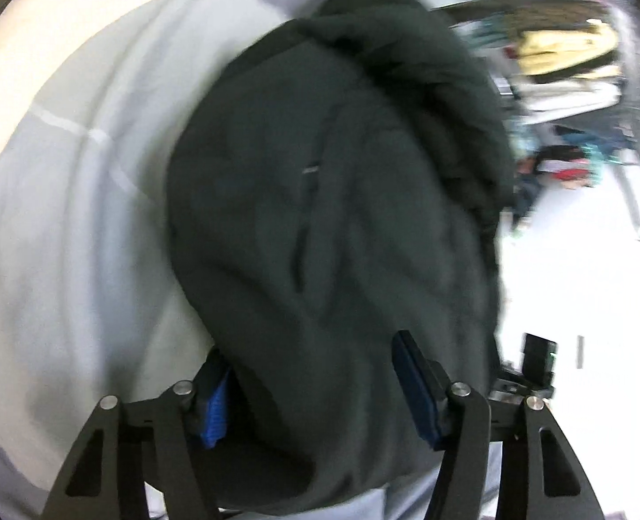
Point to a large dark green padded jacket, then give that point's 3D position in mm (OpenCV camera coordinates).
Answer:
[335, 203], at (10, -38, 183)

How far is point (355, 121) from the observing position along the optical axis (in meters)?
0.215

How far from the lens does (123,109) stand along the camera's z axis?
4.25 inches

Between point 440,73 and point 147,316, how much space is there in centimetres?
33.5

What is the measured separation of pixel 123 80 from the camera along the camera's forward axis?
4.10 inches

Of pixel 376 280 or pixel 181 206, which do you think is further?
pixel 376 280

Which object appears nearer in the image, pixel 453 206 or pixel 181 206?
pixel 181 206

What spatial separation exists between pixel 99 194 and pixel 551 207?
8.587ft

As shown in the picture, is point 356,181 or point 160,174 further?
point 356,181

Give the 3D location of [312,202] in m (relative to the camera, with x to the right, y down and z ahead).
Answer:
(-0.005, -0.036, 0.168)

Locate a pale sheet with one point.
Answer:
(69,239)

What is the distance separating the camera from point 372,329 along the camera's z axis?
0.582 feet

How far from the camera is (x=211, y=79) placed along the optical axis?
0.148 meters

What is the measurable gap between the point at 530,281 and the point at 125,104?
2.333 m

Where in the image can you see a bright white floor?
(591,283)

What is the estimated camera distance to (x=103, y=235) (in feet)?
0.346

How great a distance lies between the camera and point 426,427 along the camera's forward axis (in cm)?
7.1

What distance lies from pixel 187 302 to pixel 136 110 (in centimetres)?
11.7

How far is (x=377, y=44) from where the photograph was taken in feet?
0.673

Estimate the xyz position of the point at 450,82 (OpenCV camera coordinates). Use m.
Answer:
(0.144, -0.198, 0.230)
